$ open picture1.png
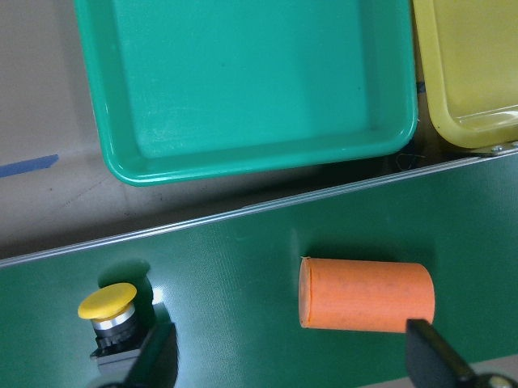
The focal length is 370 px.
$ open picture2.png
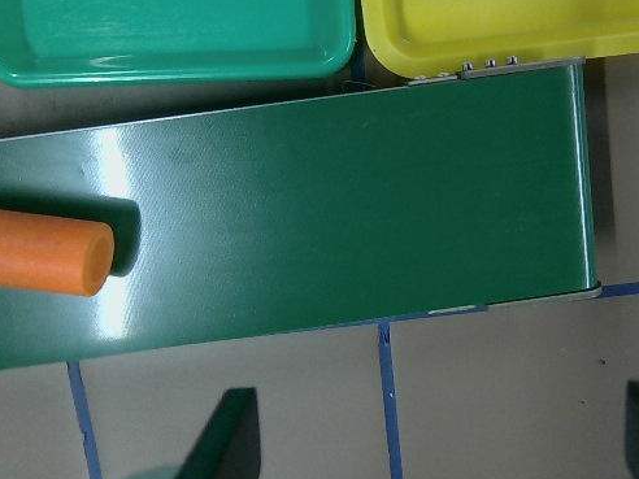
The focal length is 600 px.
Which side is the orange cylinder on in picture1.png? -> Right.
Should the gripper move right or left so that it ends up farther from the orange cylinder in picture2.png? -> Right.
